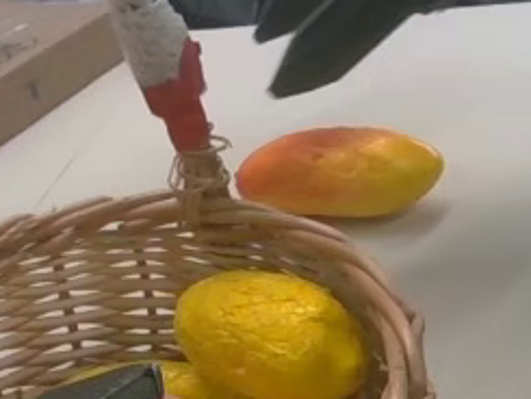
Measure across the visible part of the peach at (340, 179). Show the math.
Physical span ~ 4.9 cm
Edges: (340, 126), (340, 215)
Span in the image = 215 - 126 = 89 px
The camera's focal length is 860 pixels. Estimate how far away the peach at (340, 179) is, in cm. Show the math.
Depth = focal length * physical span / span in the image = 860 * 4.9 / 89 = 47.3 cm
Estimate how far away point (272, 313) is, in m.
0.28
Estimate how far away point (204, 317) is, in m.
0.28
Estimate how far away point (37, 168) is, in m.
0.62
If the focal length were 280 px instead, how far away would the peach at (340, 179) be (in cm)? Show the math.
Depth = focal length * physical span / span in the image = 280 * 4.9 / 89 = 15.4 cm
